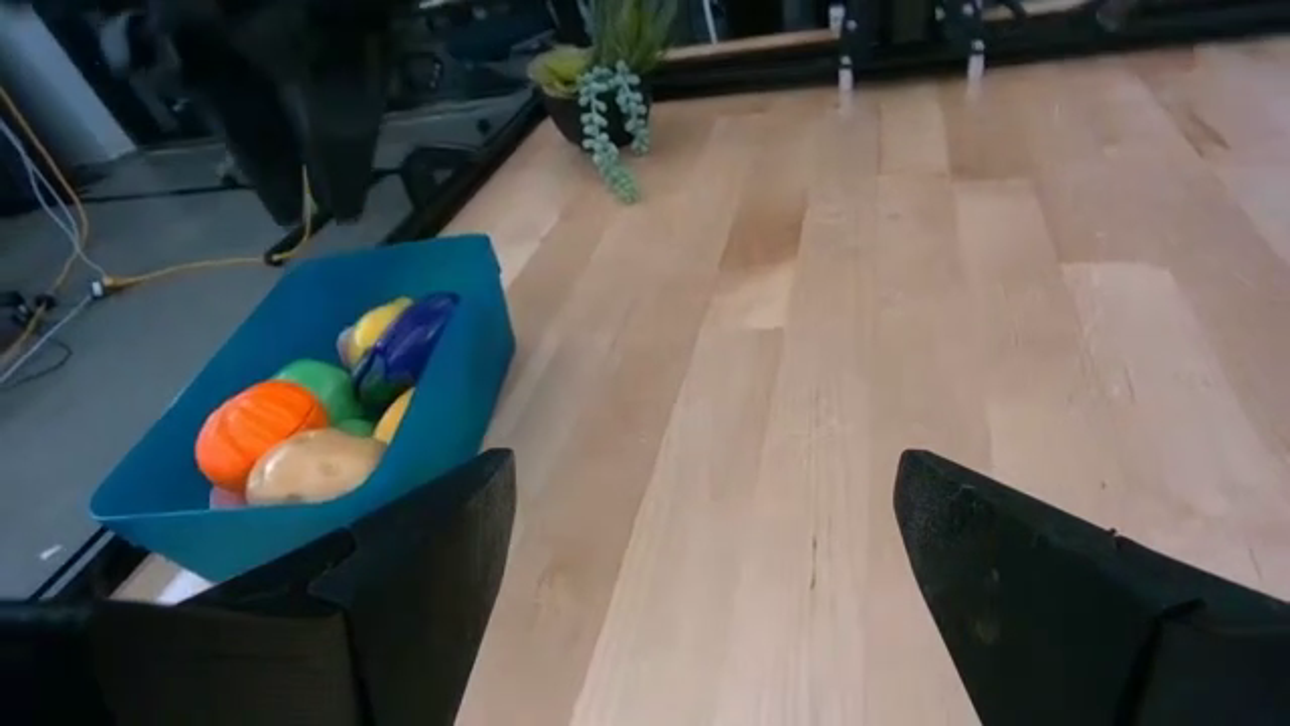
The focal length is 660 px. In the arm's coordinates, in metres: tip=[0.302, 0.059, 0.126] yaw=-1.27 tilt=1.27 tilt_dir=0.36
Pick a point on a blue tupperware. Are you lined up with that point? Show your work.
Blue tupperware: pixel (150, 497)
Going straight down, the gripper lands: below the image
Offset right in the image ≈ -0.239 m
Offset up in the image ≈ 0.106 m
Image right, in the arm's axes = (cos(yaw), sin(yaw)) = (cos(-1.27), sin(-1.27)) = (0.296, -0.955)
Image up, in the arm's axes = (-sin(yaw), cos(yaw)) = (0.955, 0.296)
Move = offset right × image right + offset up × image up = -0.239 × (0.296, -0.955) + 0.106 × (0.955, 0.296) = (0.030, 0.260) m
New position = tip + move = (0.302, 0.059) + (0.030, 0.260) = (0.332, 0.319) m
Length of the move = √(0.030² + 0.260²) = 0.262 m
Lined up (within 0.02 m)? 0.262 ≥ 0.02, so no
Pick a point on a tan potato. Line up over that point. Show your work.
Tan potato: pixel (319, 464)
Going straight down, the gripper lands: below the image
Offset right in the image ≈ -0.153 m
Offset up in the image ≈ 0.098 m
Image right, in the arm's axes = (cos(yaw), sin(yaw)) = (cos(-1.27), sin(-1.27)) = (0.296, -0.955)
Image up, in the arm's axes = (-sin(yaw), cos(yaw)) = (0.955, 0.296)
Move = offset right × image right + offset up × image up = -0.153 × (0.296, -0.955) + 0.098 × (0.955, 0.296) = (0.048, 0.175) m
New position = tip + move = (0.302, 0.059) + (0.048, 0.175) = (0.350, 0.234) m
Length of the move = √(0.048² + 0.175²) = 0.181 m
Already lined up (within 0.02 m)? 0.181 ≥ 0.02, so no
